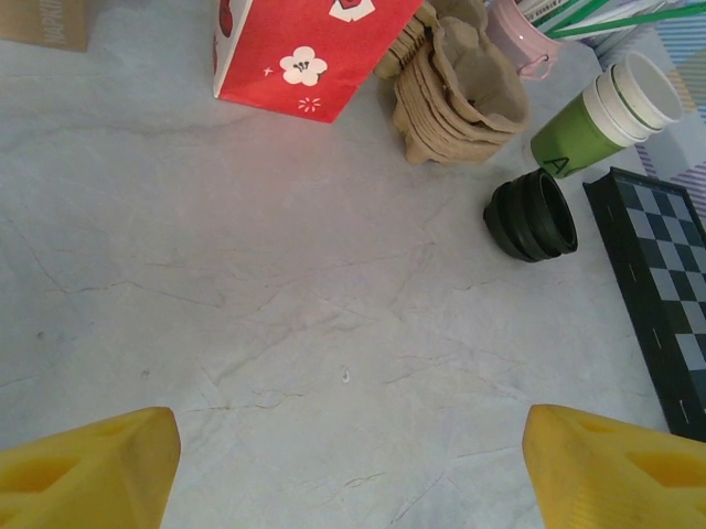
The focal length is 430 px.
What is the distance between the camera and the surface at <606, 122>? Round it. about 45 centimeters
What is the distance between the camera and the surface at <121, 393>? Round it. about 25 centimeters
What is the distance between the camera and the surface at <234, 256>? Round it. about 32 centimeters
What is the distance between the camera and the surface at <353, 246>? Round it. about 37 centimeters
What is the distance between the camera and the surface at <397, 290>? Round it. about 37 centimeters
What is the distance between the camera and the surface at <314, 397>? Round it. about 30 centimeters
